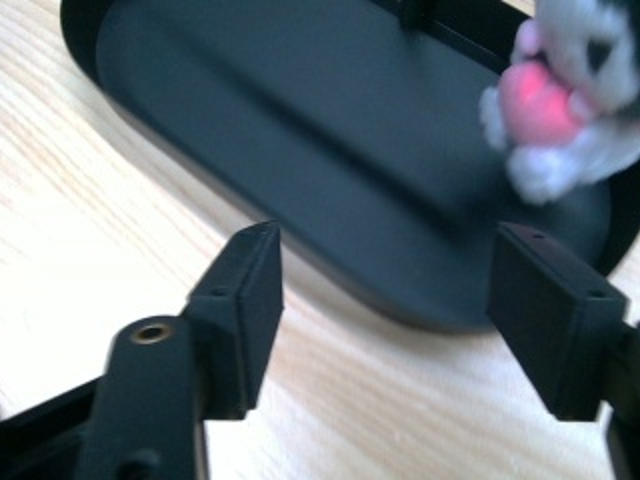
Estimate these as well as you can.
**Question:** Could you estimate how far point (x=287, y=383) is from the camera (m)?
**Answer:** I'd estimate 0.180 metres.

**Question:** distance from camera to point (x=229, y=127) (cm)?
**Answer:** Estimated at 22.5 centimetres.

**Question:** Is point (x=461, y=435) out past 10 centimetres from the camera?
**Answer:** yep

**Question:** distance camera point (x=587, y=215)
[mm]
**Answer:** Around 195 millimetres.

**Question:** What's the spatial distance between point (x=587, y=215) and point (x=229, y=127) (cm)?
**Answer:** Estimated: 18.0 centimetres.

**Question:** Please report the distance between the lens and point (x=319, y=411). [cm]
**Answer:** It's 17.6 centimetres away.

